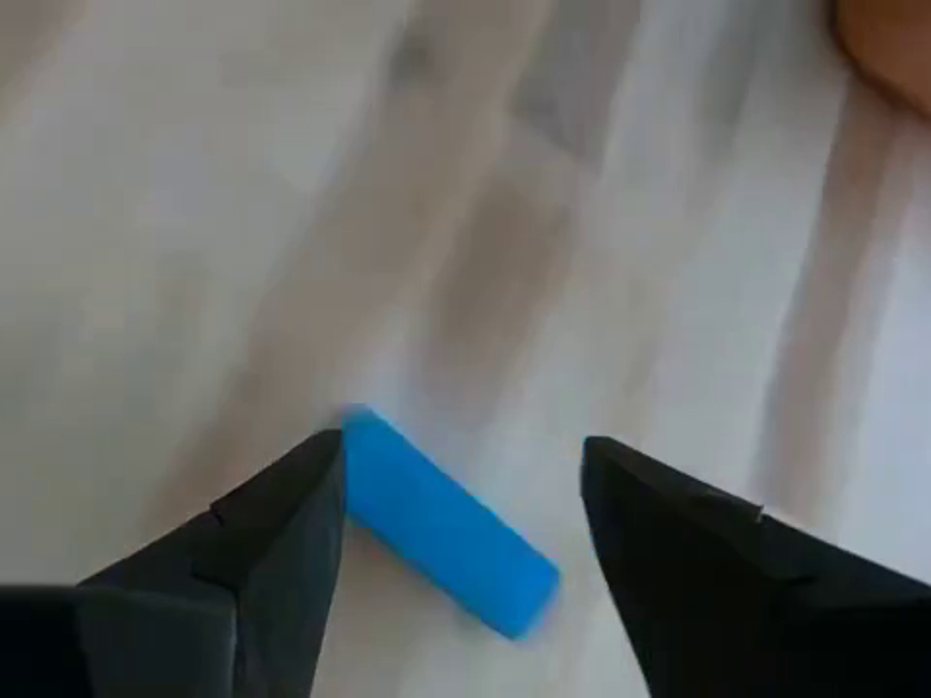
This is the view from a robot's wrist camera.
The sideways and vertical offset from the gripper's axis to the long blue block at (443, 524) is 0.002 m left and 0.048 m down.
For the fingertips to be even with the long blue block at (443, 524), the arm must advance 0.049 m.
